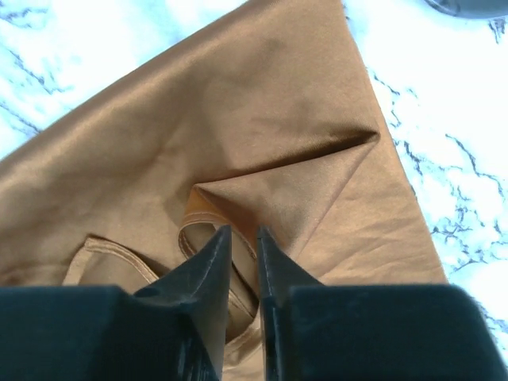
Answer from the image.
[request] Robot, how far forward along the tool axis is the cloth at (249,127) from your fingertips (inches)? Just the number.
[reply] 1.7
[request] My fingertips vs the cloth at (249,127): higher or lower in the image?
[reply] lower
